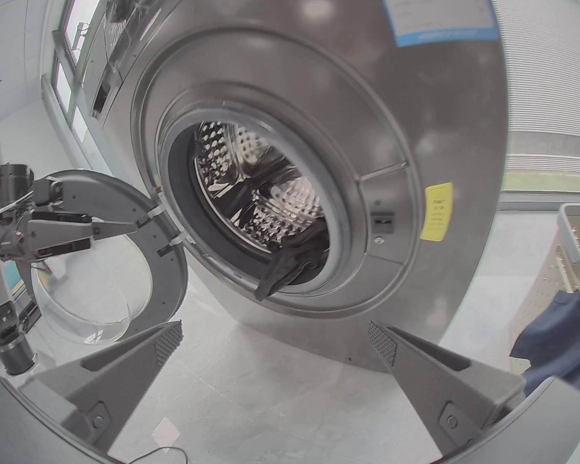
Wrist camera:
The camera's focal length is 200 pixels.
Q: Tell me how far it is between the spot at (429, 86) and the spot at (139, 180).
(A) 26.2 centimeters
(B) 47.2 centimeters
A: (B)
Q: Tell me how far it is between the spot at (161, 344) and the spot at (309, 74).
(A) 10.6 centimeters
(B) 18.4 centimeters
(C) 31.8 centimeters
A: (B)
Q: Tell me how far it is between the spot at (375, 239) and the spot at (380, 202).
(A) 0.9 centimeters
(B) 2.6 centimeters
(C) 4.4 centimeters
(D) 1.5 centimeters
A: (C)
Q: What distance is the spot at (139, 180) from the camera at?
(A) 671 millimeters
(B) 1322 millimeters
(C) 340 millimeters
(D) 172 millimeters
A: (C)
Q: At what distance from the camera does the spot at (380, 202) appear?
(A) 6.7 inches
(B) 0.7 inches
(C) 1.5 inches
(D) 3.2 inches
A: (A)
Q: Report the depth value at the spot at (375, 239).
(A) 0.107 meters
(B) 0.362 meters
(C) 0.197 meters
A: (C)
